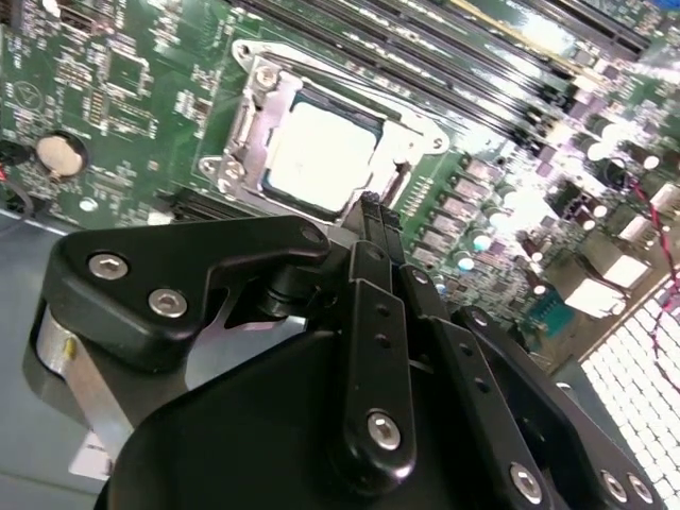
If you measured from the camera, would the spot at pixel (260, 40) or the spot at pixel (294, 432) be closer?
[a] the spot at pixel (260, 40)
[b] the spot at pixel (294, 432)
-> [b]
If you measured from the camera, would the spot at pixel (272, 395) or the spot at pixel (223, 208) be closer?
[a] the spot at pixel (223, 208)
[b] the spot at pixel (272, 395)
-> [b]
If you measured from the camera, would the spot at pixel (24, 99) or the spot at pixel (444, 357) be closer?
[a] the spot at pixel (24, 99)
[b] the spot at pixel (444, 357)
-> [b]
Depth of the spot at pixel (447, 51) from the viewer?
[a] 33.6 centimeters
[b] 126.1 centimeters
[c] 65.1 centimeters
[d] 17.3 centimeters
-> [d]
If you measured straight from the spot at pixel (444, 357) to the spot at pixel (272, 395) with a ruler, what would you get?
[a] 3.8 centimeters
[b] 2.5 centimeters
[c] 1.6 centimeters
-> [a]
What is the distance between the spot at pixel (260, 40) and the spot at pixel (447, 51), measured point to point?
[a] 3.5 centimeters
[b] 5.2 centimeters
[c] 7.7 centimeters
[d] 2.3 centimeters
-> [c]
